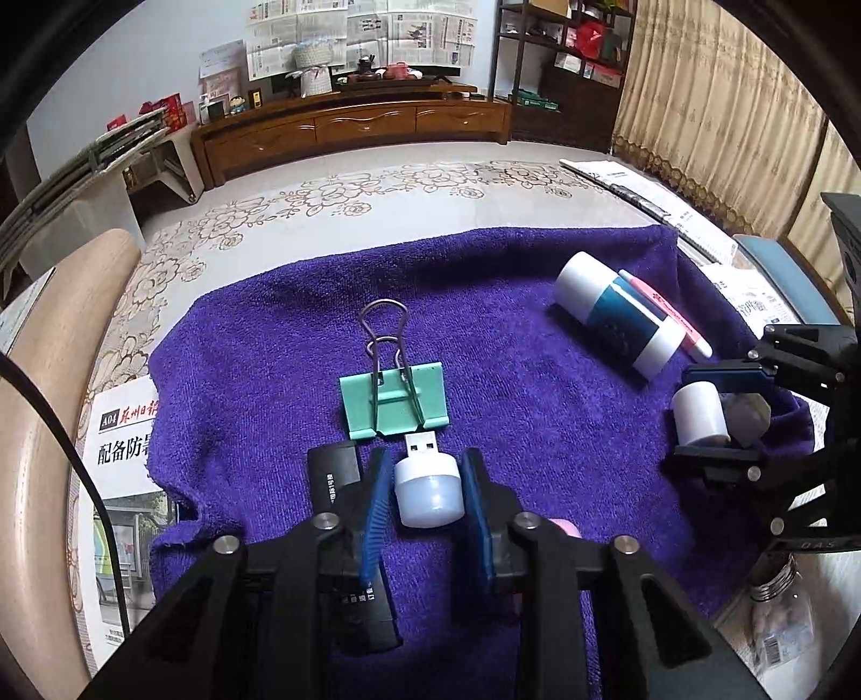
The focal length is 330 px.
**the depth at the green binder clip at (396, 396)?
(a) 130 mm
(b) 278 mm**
a

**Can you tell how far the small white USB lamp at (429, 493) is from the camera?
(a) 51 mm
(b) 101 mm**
b

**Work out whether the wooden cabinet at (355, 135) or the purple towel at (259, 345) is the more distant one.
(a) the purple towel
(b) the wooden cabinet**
b

